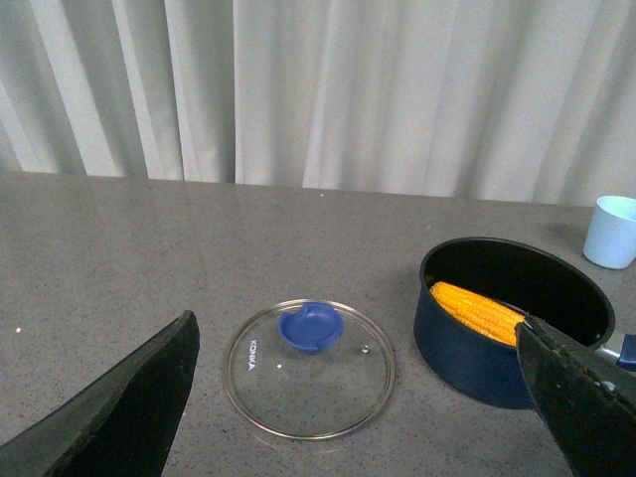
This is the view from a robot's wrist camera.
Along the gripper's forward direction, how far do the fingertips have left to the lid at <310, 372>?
Approximately 7.6 in.
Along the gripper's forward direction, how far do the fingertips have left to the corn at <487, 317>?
Approximately 8.2 in.
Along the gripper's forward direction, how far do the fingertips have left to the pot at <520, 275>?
Approximately 11.3 in.
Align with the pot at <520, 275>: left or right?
I'd say right.
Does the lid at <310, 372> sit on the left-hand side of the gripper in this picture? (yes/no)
yes
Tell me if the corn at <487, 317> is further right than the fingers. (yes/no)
yes
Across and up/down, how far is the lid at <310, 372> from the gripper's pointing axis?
You'd move 0.6 in left and 9.0 in down.
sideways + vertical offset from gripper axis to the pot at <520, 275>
Go 8.6 in right and 7.2 in down.
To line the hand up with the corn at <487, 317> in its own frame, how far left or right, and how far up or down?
Move 5.9 in right and 6.9 in down.
